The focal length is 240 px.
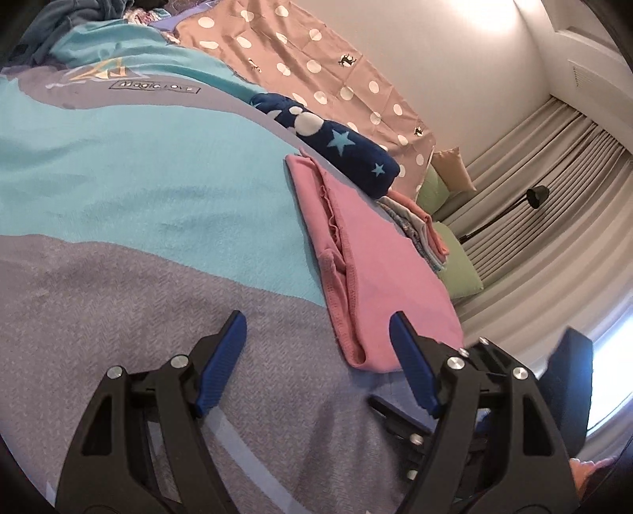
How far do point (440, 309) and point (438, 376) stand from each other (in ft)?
1.289

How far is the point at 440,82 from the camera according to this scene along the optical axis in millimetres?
1102

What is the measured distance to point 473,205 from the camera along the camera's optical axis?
4.869 ft

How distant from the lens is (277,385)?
0.353 feet

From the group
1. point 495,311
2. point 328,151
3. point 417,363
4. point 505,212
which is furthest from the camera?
point 505,212

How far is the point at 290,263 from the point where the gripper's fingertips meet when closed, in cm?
5.5

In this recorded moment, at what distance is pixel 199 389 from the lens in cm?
6.4

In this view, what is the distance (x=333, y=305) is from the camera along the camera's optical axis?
0.174 metres

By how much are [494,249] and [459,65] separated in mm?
1218

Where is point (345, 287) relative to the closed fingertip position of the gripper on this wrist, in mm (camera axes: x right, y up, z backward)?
(23, 5, -68)

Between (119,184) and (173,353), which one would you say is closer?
(173,353)

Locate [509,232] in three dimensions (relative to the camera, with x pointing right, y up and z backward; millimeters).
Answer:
(1225, 120, -1201)

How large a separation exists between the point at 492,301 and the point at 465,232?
1.750ft

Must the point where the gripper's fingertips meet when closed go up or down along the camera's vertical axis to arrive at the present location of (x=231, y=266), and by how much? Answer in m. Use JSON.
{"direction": "up", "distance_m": 0.026}

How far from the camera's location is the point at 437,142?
1409mm

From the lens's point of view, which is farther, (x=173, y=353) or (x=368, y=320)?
(x=368, y=320)

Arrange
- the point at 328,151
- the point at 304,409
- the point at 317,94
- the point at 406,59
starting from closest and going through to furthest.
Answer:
the point at 304,409 → the point at 328,151 → the point at 317,94 → the point at 406,59

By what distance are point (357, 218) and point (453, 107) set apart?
154.0 cm

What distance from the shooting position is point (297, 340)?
13.5 centimetres

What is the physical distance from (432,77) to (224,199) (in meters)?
1.563

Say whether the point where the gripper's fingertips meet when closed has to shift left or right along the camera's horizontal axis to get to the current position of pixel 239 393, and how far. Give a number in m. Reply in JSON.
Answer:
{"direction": "left", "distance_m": 0.035}

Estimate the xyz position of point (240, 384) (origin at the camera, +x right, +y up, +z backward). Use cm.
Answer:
(-3.5, -6.1, -9.6)

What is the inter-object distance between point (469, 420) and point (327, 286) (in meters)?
0.144

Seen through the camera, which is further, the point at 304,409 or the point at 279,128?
the point at 279,128

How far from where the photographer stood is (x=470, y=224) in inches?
58.35

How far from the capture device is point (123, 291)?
0.085 m

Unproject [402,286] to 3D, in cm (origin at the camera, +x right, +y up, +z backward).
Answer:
(11.0, -4.6, -30.4)
